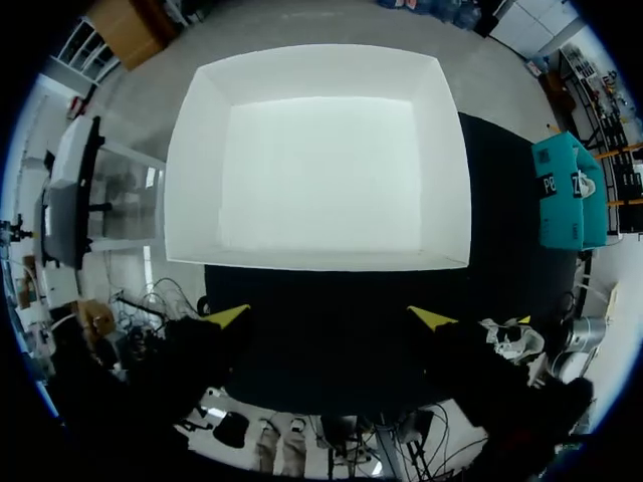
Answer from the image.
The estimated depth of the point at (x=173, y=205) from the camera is 224 millimeters.
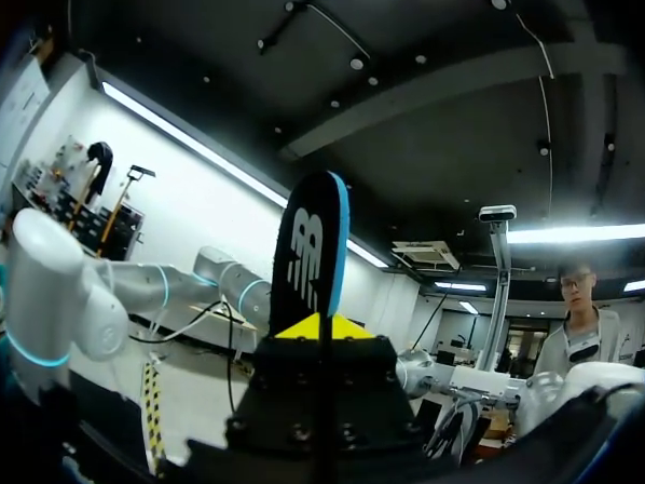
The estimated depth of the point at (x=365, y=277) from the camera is 4875 millimeters.
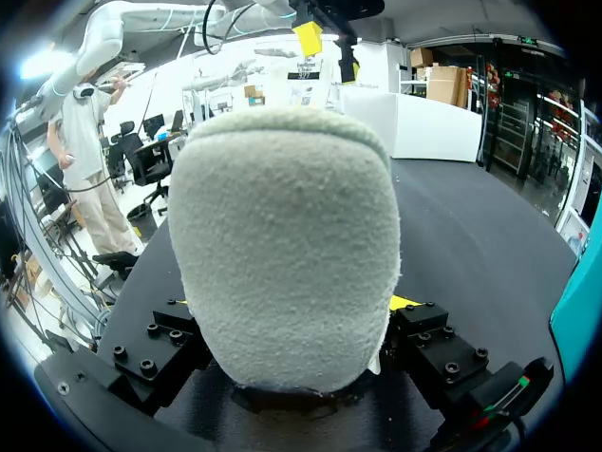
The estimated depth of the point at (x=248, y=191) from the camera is 42 millimeters.
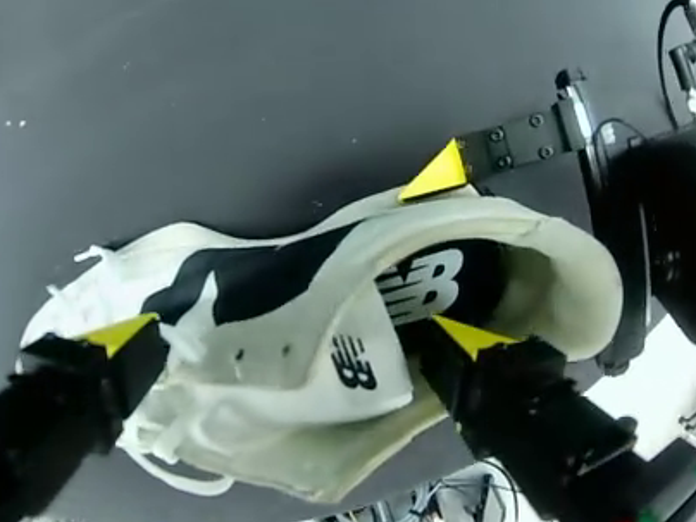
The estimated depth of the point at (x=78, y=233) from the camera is 172 millimeters.
